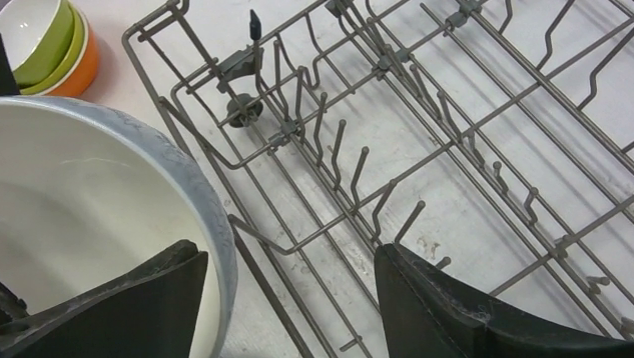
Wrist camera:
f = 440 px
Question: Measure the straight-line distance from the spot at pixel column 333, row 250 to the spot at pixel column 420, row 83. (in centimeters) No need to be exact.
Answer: 17 cm

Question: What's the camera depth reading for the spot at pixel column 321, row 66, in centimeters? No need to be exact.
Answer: 44 cm

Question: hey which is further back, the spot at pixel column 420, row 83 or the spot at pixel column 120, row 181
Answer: the spot at pixel column 420, row 83

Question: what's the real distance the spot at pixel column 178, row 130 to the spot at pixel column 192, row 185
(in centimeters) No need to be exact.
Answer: 33 cm

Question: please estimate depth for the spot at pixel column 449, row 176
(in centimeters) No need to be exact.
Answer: 38 cm

